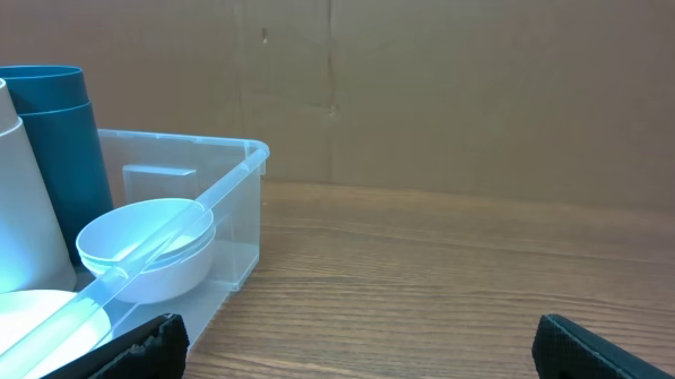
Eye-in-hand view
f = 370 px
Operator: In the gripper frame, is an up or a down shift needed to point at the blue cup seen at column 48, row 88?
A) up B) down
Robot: A) up
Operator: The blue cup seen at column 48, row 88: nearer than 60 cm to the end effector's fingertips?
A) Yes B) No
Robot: A) Yes
